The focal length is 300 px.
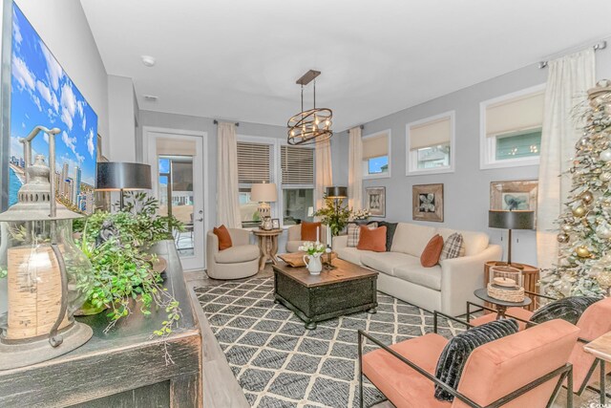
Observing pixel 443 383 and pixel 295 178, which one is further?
pixel 295 178

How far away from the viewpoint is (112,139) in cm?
339

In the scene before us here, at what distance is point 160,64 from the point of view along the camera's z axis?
10.6 feet

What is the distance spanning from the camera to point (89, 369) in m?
0.77

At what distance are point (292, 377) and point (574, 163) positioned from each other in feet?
10.2

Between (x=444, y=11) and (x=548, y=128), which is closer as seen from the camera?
(x=444, y=11)

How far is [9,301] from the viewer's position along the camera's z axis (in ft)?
2.47

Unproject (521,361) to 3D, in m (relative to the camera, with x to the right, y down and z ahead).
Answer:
(0.83, 0.60, 1.13)

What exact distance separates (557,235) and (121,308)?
3805 millimetres

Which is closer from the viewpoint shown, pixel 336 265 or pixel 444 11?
pixel 444 11

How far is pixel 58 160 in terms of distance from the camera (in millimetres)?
1509

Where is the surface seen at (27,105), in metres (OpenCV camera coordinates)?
(-1.13, -0.40, 1.20)

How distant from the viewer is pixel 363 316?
3256 millimetres

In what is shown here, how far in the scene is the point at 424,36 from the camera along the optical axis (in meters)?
2.75

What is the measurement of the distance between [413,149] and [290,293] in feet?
10.2

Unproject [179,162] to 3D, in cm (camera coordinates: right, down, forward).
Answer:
(-230, -75, 538)

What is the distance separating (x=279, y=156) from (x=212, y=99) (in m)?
1.99

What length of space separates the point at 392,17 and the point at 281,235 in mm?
4434

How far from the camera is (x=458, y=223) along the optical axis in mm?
4215

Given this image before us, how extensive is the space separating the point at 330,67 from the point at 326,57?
0.24m

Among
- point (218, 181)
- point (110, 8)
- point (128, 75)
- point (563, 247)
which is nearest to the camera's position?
point (110, 8)

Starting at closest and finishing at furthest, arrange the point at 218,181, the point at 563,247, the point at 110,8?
the point at 110,8 → the point at 563,247 → the point at 218,181

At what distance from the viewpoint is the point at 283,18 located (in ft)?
8.05
